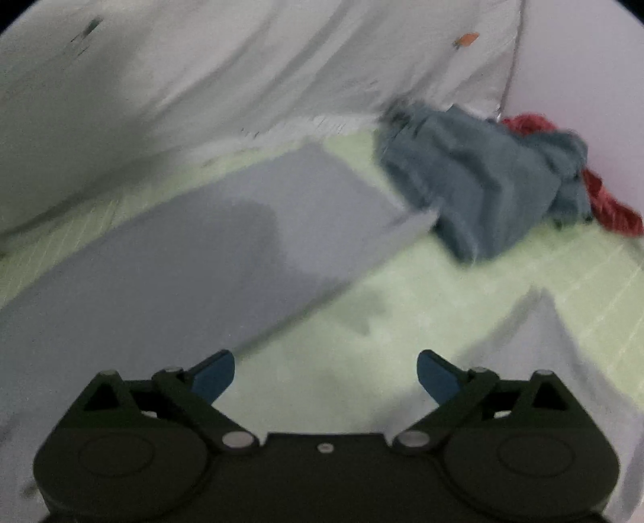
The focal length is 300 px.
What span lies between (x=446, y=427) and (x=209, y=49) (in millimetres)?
422

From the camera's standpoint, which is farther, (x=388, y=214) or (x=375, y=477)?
(x=388, y=214)

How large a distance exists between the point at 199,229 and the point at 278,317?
14.6cm

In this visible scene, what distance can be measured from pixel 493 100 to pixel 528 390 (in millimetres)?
637

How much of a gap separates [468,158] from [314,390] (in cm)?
29.5

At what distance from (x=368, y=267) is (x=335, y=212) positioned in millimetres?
83

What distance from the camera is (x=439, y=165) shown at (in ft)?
1.01

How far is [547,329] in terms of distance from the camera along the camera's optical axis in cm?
21.2

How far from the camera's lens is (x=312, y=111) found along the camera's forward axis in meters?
0.42

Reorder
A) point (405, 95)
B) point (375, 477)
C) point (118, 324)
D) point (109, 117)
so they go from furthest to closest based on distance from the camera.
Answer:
1. point (405, 95)
2. point (109, 117)
3. point (118, 324)
4. point (375, 477)

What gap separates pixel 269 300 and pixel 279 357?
2.04 inches

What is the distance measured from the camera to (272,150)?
0.40m

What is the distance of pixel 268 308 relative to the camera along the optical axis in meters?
0.23

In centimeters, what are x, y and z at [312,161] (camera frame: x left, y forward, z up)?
(2.2, 38.0, 15.7)

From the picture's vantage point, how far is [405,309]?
23.0 centimetres

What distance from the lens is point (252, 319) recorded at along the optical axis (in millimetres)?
225

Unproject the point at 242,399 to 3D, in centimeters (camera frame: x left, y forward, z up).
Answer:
(5.7, 18.4, -8.0)

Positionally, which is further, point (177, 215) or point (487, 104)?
point (487, 104)

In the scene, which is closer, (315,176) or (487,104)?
(315,176)

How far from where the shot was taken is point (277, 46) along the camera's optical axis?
30.4 cm

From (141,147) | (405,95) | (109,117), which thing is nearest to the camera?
(109,117)

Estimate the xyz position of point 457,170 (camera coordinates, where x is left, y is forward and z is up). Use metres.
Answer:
(-0.146, 0.301, 0.123)

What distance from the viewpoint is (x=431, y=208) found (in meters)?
0.28
